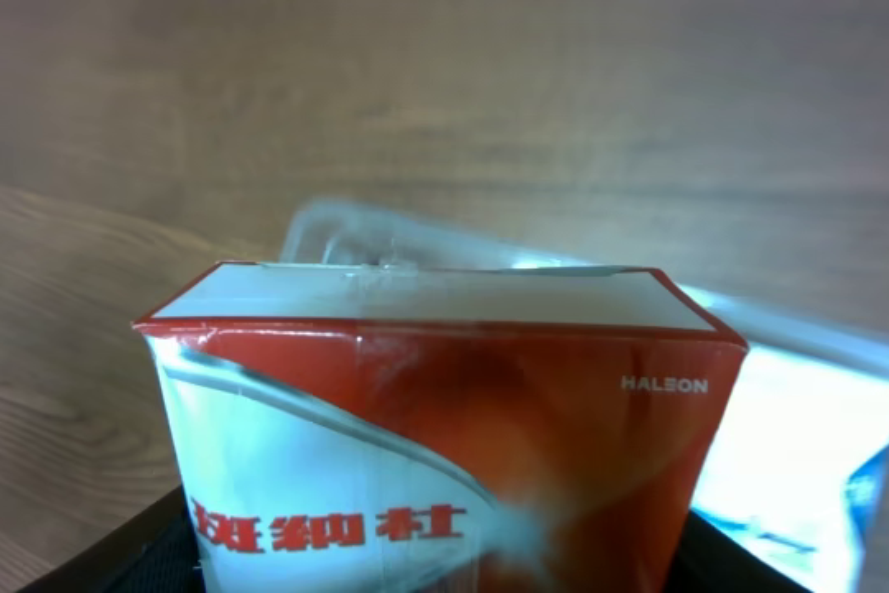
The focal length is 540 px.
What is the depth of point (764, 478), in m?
0.254
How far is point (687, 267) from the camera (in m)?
0.314
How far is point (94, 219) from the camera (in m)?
0.445
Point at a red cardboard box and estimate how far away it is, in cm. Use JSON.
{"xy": [442, 422], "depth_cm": 6.3}
